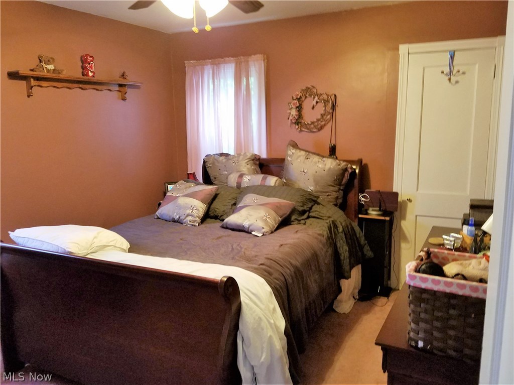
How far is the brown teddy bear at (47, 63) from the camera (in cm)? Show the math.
Edges: (30, 69), (62, 73)
Physical size ~ 24.3 cm
Size in pixels = sqrt((62 - 30)**2 + (73 - 69)**2) = 32 px
Focal length ~ 390 px
Distance from the camera = focal length * physical size / size in pixels = 390 * 24.3 / 32 = 296.2 cm
